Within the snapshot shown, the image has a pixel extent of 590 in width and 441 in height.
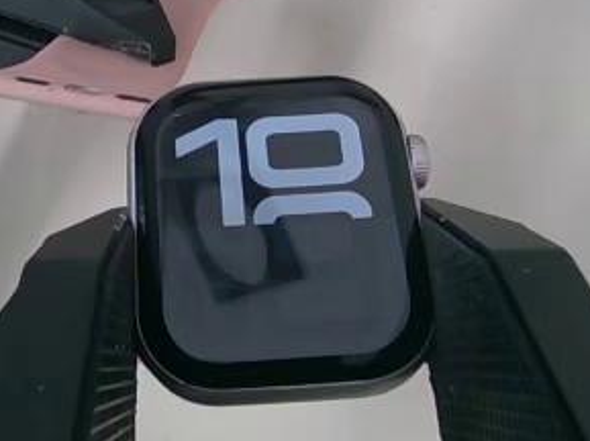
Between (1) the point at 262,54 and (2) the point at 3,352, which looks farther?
(1) the point at 262,54

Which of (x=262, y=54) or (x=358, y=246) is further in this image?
(x=262, y=54)

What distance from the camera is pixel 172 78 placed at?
0.119m

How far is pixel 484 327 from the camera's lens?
0.081 metres

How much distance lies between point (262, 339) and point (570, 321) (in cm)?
3.3

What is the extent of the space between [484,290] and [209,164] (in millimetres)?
36

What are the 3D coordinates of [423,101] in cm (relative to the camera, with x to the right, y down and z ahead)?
(3.3, -3.1, 21.0)

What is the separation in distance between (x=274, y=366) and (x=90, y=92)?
0.051m

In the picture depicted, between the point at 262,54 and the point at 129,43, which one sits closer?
the point at 129,43

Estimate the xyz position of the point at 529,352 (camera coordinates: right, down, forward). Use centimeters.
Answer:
(1.9, 1.1, 7.0)

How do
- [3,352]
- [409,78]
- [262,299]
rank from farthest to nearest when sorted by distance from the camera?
[409,78]
[262,299]
[3,352]

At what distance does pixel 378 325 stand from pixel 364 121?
2.6 centimetres

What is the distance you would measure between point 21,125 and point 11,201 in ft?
0.108

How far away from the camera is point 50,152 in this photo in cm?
31.5

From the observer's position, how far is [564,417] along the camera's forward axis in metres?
0.065

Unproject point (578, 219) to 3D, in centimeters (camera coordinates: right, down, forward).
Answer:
(6.0, -0.1, 18.1)

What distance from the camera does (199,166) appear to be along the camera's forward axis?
0.325ft

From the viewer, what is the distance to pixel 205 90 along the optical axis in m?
0.107

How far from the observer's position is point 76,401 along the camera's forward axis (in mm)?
64

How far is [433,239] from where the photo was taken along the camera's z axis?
9.8cm

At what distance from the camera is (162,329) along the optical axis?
90 millimetres

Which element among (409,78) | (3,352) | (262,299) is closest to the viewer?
(3,352)

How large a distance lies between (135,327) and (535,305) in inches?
1.66
